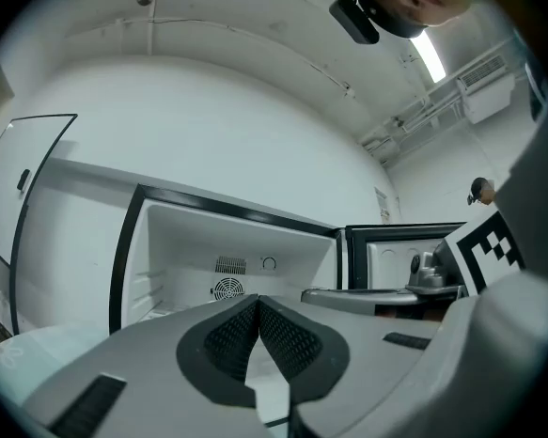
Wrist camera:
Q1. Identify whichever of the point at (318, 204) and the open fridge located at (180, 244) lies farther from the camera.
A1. the point at (318, 204)

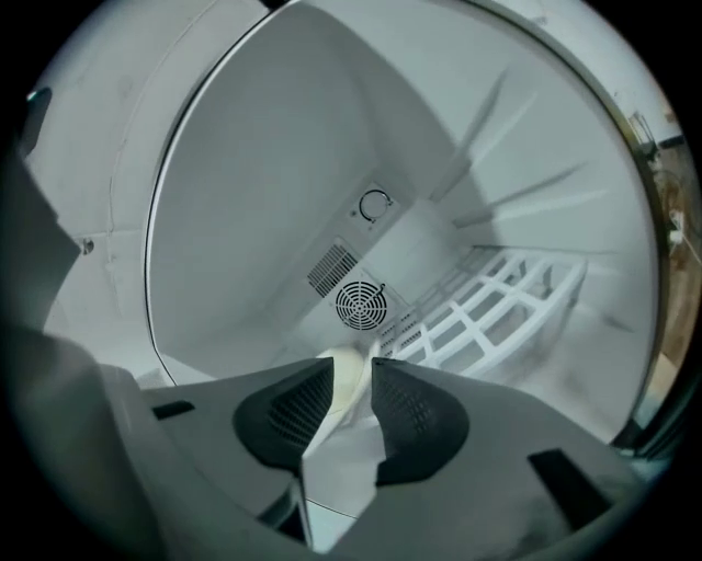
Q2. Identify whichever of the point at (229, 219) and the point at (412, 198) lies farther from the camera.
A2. the point at (412, 198)

